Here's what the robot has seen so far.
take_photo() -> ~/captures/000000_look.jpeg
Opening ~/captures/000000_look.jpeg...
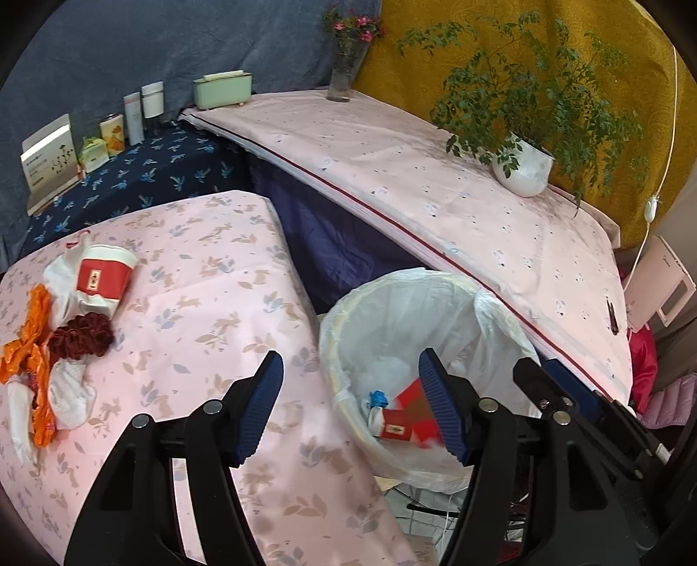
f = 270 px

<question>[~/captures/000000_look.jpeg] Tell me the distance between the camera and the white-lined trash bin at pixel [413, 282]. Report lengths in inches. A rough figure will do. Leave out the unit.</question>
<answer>13</answer>
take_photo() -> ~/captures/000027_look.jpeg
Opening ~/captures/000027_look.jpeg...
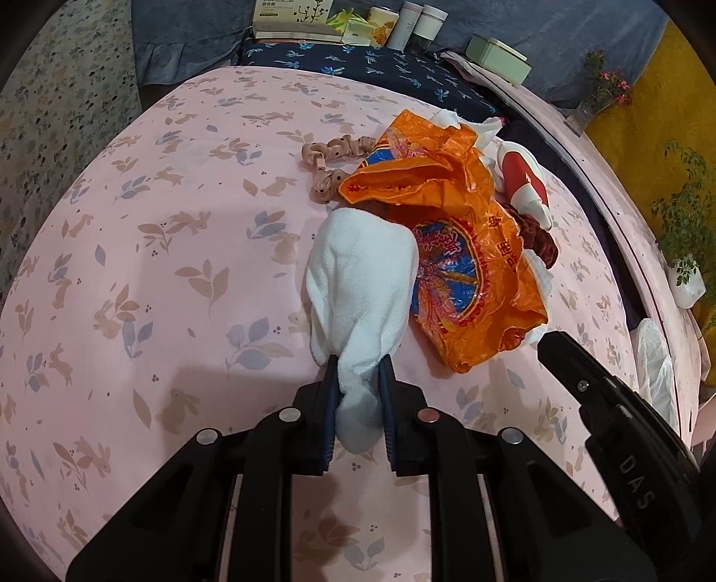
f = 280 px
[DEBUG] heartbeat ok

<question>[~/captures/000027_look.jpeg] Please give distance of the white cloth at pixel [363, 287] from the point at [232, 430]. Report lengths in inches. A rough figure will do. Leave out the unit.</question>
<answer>4</answer>
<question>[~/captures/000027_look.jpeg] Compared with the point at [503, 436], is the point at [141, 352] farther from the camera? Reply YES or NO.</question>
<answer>YES</answer>
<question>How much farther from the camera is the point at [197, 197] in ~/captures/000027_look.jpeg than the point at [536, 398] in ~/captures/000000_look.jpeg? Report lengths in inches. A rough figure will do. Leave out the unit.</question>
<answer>2</answer>
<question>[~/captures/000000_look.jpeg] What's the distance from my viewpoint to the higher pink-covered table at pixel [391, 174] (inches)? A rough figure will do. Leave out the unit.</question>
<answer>18</answer>
